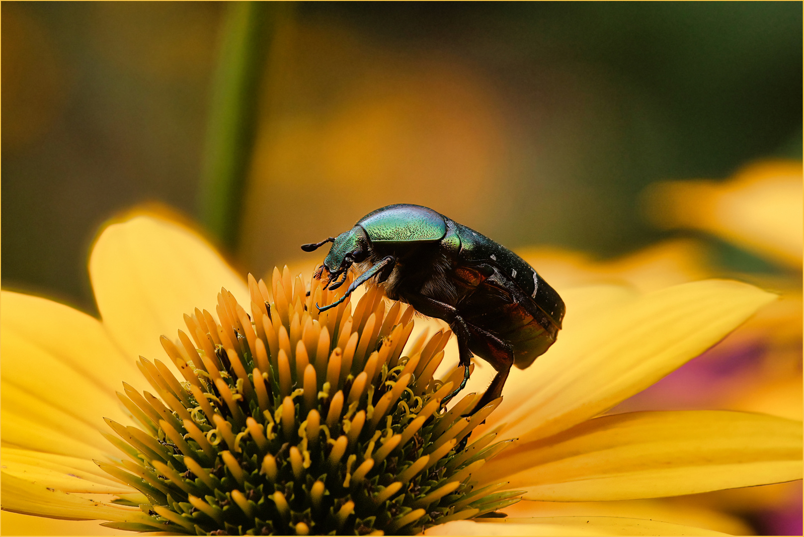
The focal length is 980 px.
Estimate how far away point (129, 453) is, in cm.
6.4
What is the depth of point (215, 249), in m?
0.081
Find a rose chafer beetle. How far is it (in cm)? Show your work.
Pixel: (451, 283)
Edge pixels: (352, 228), (552, 341)
Size in pixels = √((552 − 352)² + (341 − 228)²) = 230 px
Actual size ≈ 1.5 cm
Depth = focal length × actual size ÷ size in pixels = 980 × 1.5 ÷ 230 = 6.4 cm
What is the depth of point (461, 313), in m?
0.067
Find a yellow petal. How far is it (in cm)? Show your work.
Pixel: (620, 352)
Edge pixels: (488, 424), (753, 287)
Size in pixels = √((753 − 488)² + (424 − 287)²) = 298 px
Actual size ≈ 2.1 cm
Depth = focal length × actual size ÷ size in pixels = 980 × 2.1 ÷ 298 = 6.9 cm
